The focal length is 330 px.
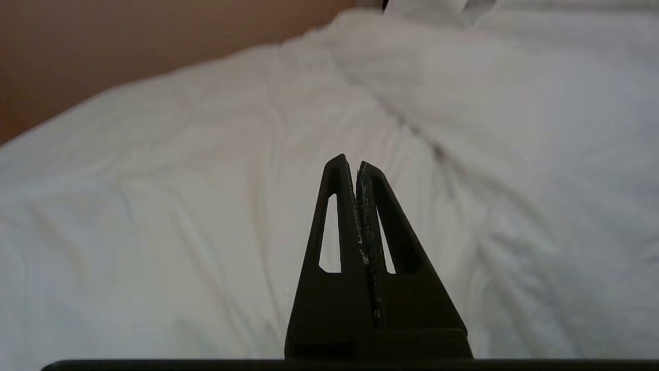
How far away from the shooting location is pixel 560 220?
328mm

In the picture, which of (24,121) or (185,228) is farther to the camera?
(24,121)

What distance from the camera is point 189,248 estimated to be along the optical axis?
400mm

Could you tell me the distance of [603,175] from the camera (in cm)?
34.2

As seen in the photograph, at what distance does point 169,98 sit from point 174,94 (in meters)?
0.042

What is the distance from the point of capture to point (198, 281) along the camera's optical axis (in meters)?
0.368

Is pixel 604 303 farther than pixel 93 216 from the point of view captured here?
No

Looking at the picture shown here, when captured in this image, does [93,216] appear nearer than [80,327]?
No

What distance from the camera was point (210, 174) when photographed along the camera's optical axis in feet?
1.654

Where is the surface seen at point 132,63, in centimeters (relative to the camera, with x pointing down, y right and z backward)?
(-81.5, -129.8, -217.1)

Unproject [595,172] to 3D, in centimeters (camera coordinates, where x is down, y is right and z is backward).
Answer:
(-1.6, 27.4, -34.3)

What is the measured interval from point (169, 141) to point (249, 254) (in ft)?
1.574

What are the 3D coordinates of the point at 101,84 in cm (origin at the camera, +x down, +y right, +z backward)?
(-69.2, -152.7, -221.6)

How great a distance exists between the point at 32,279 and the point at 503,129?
58.9 cm

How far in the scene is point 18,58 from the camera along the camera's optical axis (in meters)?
2.050

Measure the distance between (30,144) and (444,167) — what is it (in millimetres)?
1297

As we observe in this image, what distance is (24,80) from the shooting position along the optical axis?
2.120 m

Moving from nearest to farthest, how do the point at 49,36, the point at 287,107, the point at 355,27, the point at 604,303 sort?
the point at 604,303 → the point at 287,107 → the point at 355,27 → the point at 49,36

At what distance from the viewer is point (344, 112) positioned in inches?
24.04

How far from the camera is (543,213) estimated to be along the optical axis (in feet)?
1.086

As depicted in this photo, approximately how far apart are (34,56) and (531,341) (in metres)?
2.836

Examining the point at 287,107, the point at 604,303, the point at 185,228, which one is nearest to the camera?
the point at 604,303

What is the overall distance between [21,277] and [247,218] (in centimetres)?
28.3
